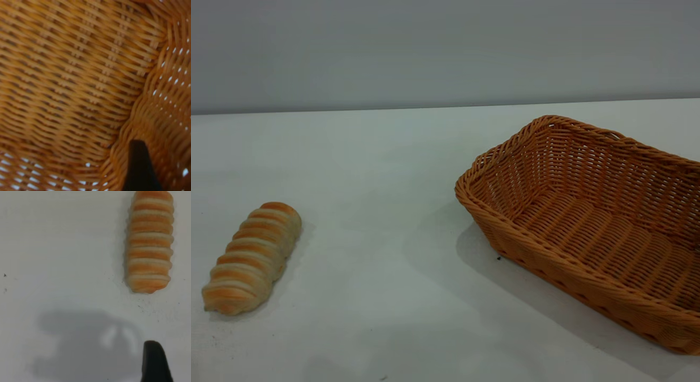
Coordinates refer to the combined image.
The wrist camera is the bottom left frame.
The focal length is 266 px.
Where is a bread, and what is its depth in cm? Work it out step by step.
Pixel: (150, 241)
Endpoints: (126, 240), (172, 243)
Span in the image = sqrt((172 - 126)**2 + (243 - 240)**2) = 46 px
Real span ~ 5.8 cm
Distance from the camera = focal length * real span / span in the image = 266 * 5.8 / 46 = 33.5 cm
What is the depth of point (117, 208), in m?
0.377
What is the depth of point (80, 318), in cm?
35.0
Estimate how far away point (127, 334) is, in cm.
35.2
